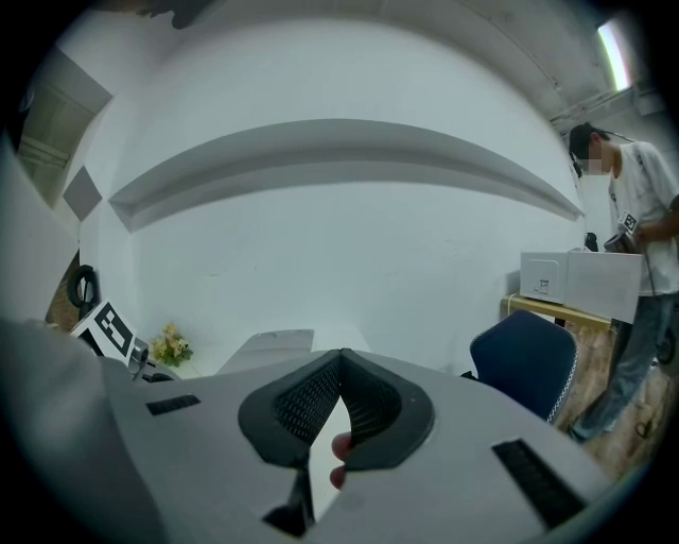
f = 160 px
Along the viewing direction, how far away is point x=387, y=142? 20.2 in
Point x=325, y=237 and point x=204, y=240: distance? 18.6 in
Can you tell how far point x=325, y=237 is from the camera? 22.1 in
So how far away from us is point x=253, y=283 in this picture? 21.2 in
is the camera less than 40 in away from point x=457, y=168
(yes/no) Yes
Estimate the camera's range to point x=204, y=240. 19.7 in
